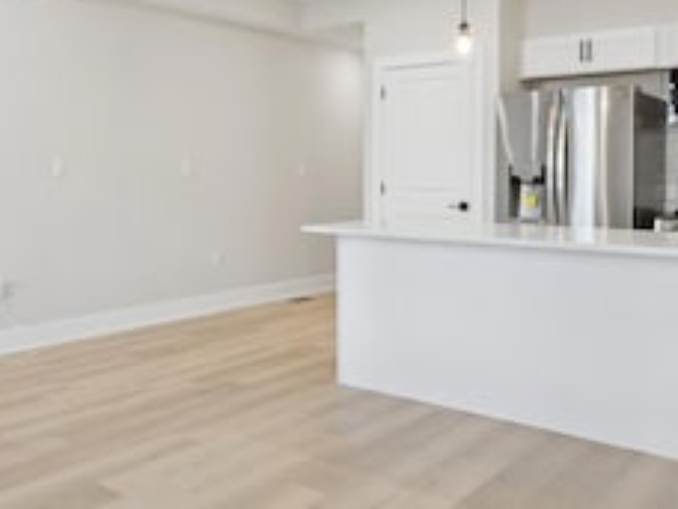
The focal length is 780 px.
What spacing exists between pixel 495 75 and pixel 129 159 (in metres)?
2.75

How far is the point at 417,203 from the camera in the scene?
6.32 meters

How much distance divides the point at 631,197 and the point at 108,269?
11.5ft

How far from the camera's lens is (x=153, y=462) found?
310cm

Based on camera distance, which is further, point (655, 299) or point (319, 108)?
point (319, 108)

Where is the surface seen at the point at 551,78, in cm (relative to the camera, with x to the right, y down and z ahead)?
(153, -135, 606)

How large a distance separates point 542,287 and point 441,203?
2.51 m

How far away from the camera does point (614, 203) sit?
5.35 m

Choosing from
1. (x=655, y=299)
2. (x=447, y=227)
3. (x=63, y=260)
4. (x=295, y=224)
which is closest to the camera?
(x=655, y=299)

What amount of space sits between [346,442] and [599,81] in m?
3.70

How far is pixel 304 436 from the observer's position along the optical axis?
138 inches

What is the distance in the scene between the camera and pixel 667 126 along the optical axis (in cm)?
569

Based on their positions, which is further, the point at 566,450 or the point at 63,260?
the point at 63,260

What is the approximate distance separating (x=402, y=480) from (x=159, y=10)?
4.11 metres

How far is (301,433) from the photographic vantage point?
355cm

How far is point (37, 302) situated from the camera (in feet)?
16.4

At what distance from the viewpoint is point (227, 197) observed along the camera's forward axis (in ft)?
21.5

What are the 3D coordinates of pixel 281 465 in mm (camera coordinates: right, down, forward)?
(-257, 804, 3151)

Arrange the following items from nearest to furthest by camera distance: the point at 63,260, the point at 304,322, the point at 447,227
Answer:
the point at 447,227
the point at 63,260
the point at 304,322

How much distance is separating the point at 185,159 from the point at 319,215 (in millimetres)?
1994

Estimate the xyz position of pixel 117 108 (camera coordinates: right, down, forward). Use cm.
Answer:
(-165, -108, 545)

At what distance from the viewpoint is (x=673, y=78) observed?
5.43m
